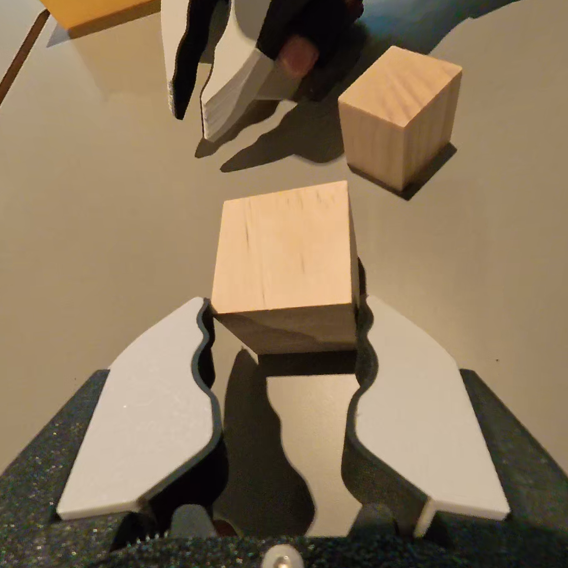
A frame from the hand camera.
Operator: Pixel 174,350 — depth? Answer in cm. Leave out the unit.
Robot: 9.6
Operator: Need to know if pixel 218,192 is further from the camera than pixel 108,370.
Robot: yes
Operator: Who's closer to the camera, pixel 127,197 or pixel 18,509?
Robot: pixel 18,509
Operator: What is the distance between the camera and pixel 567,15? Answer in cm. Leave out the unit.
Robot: 21.7
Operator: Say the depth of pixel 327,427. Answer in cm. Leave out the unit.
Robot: 14.2
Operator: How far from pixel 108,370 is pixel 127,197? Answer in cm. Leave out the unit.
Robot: 19.1
